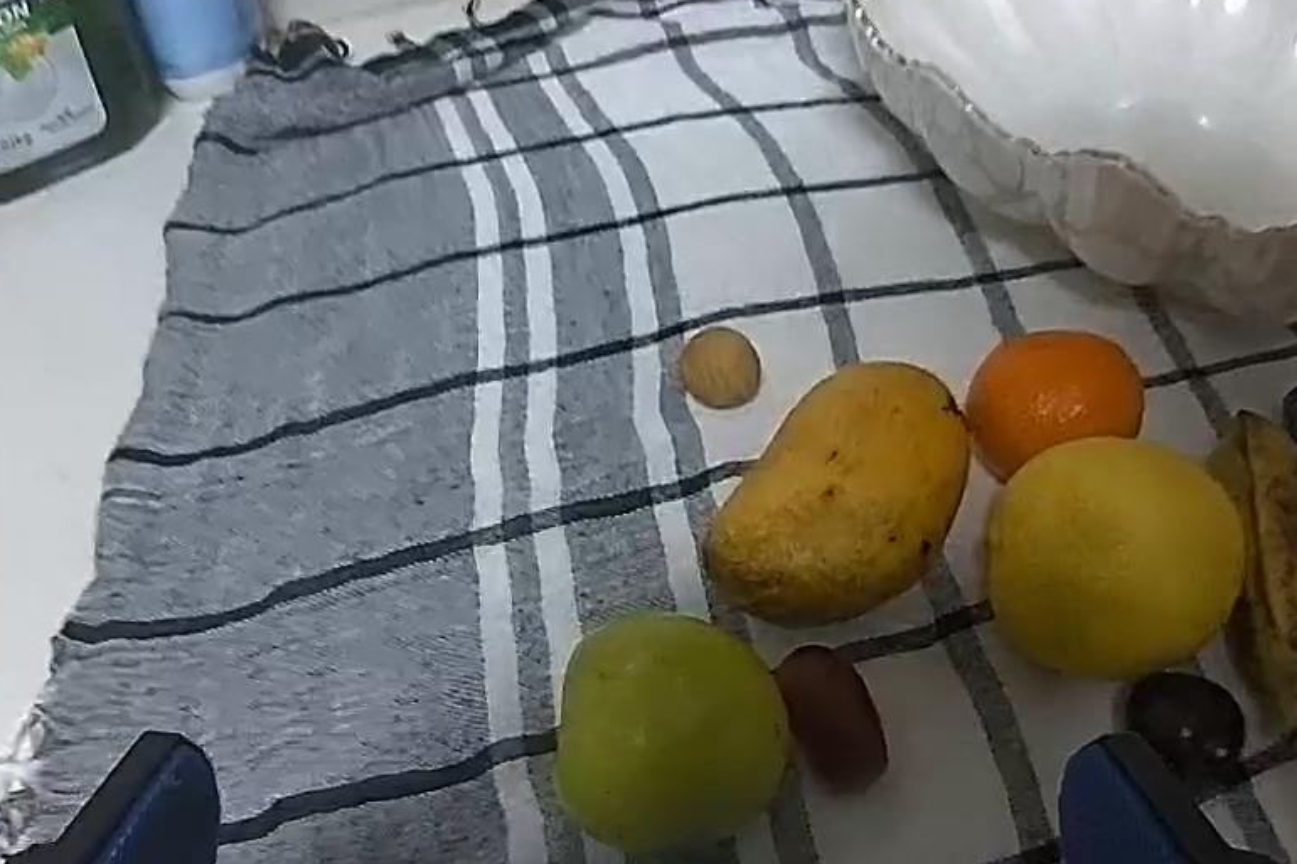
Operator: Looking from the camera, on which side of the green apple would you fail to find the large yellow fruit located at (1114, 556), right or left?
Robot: left
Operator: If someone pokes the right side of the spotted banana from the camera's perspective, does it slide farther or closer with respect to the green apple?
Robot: closer
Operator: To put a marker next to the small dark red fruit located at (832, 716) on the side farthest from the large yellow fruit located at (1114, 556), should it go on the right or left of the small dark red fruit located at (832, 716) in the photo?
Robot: left
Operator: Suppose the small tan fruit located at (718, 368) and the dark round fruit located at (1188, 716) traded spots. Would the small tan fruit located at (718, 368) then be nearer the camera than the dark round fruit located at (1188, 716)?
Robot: yes
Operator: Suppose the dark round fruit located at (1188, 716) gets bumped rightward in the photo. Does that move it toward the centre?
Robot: no
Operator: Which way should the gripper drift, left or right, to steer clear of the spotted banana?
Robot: left
